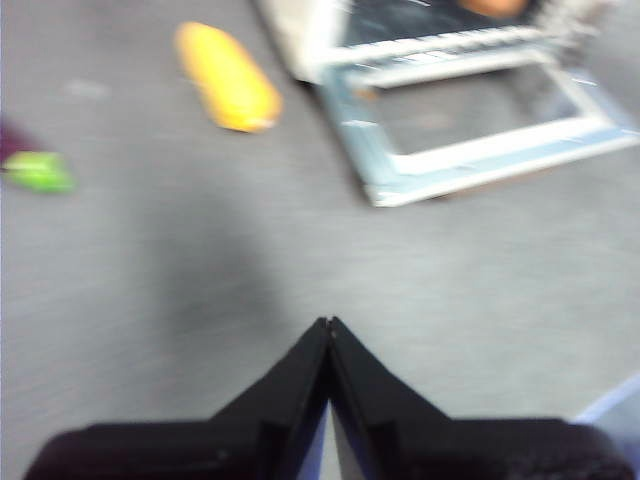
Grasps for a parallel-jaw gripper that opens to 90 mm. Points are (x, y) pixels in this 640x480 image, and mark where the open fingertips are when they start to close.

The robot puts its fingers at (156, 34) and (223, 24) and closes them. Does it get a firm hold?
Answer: No

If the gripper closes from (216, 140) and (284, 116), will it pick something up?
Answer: No

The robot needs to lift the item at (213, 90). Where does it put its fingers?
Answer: [[188, 105], [261, 71]]

